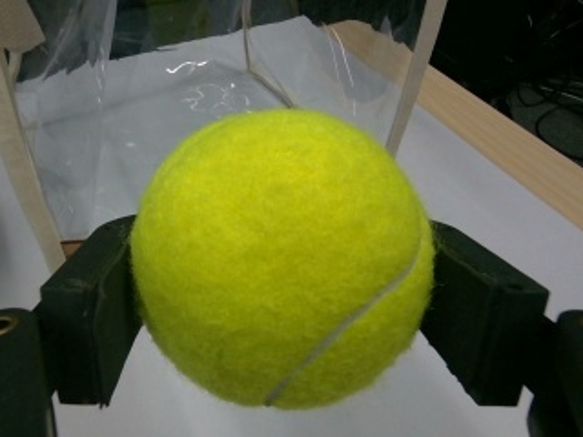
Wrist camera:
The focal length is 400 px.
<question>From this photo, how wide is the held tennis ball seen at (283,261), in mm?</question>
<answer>60 mm</answer>
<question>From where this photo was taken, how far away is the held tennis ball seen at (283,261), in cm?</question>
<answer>6.7 cm</answer>
